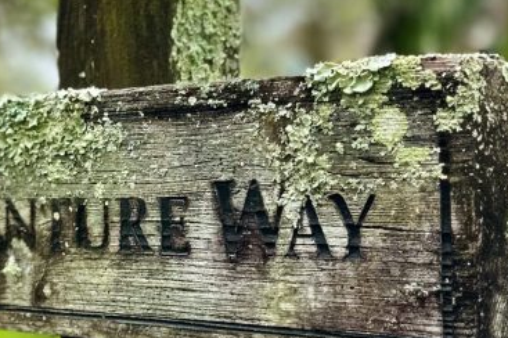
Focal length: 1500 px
Let me know the depth of the carved lettering at (x=90, y=222). Report lengths in meters.
0.864 m
depth from camera for the dark carved letter at (x=247, y=220)
Report lengths in meters.
0.800 m
Now find how far the pale gray weathered wood at (x=202, y=216) is from the carved lettering at (x=90, y=222). Report lengths in meters.
0.079 m
What's the camera depth reading for the pale gray weathered wood at (x=202, y=216)? Report lengths in meters.
0.816 m
How much greater is the camera distance to the spot at (x=123, y=176) than to the spot at (x=464, y=186)? Report lengths in meters.
0.116 m
The spot at (x=447, y=128) or the spot at (x=130, y=288): which one is nearer the camera?
The spot at (x=447, y=128)
Distance, the spot at (x=447, y=128) to the dark carved letter at (x=247, y=220)? Report lengths in meters.
0.122 m
